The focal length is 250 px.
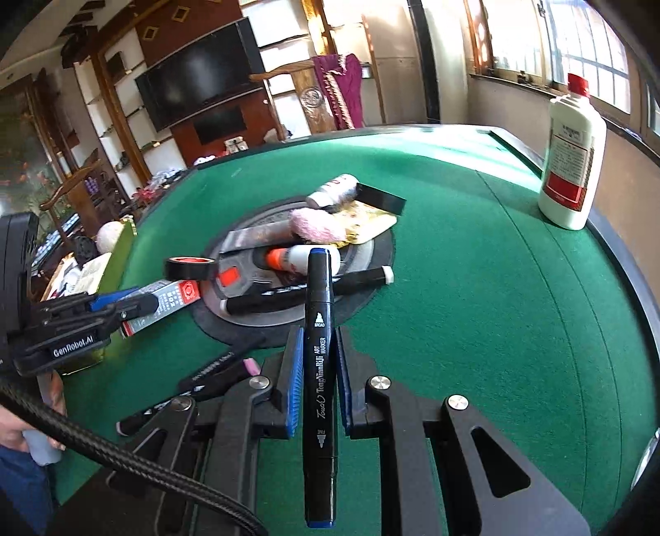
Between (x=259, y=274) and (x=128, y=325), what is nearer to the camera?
(x=128, y=325)

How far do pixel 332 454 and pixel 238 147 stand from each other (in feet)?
8.026

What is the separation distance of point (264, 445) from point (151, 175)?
119.87 inches

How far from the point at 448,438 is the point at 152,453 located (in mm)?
83

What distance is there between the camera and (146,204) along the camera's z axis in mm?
1987

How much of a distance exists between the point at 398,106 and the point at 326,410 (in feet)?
7.230

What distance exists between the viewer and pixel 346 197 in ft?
0.903

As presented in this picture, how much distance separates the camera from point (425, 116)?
1.628m

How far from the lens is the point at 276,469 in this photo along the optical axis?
0.396ft

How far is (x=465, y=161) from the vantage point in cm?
33.9

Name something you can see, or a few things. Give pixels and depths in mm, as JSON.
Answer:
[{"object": "carton", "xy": [164, 296], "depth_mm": 204}]

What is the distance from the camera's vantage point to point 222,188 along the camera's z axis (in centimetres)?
46.9

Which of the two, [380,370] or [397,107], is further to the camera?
[397,107]

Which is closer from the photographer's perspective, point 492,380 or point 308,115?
point 492,380

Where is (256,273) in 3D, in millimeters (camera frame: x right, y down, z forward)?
(-61, 3, 253)

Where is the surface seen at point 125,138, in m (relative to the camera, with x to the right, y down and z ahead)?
(-2.039, -1.412, 1.859)

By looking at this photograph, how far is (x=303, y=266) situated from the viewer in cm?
21.3

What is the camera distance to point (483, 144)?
15.19 inches
